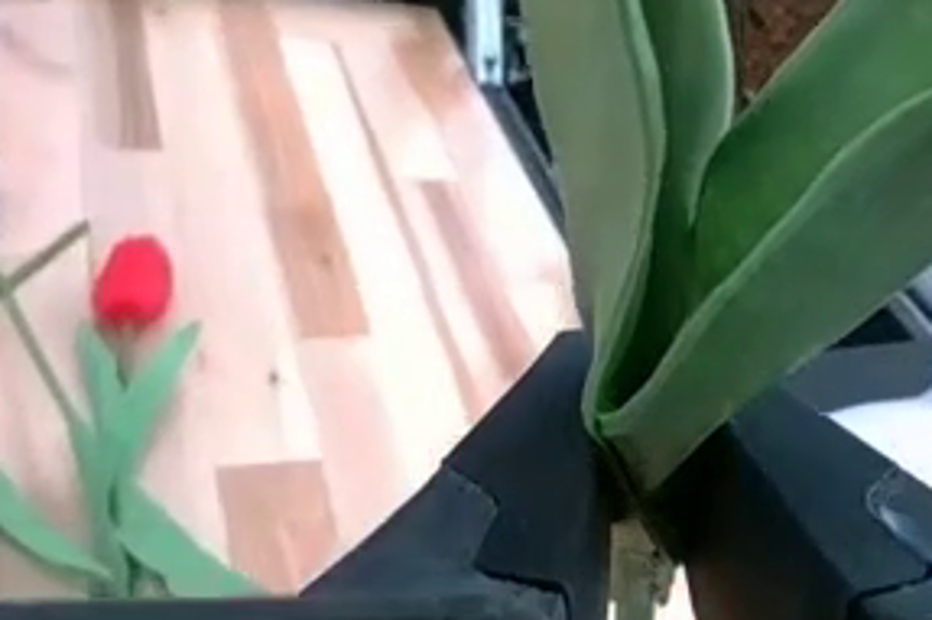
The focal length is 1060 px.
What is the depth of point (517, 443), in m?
0.079
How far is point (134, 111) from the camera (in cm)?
61.8
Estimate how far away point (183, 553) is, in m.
0.387
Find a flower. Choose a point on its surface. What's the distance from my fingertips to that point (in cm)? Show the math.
Where the fingertips would meet: pixel (640, 388), depth ≈ 11.0 cm
Flower: pixel (131, 287), depth ≈ 47.6 cm
Forward = object depth − fingertip depth = 47.6 − 11.0 = 36.6 cm
Right of the fingertips ≈ -19.7 cm
Down from the fingertips ≈ 1.8 cm
Total distance = √(forward² + right² + down²) = √(36.6² + (-19.7)² + 1.8²) = 41.6 cm
